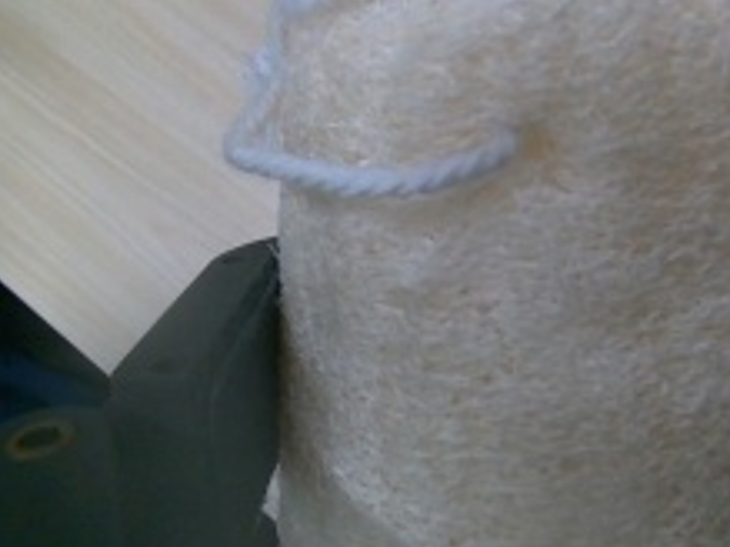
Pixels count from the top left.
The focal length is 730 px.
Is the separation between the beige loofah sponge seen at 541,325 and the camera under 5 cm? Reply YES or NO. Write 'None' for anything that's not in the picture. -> NO
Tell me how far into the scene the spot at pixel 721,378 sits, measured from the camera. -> roughly 6.9 cm
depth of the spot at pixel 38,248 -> roughly 34.6 cm
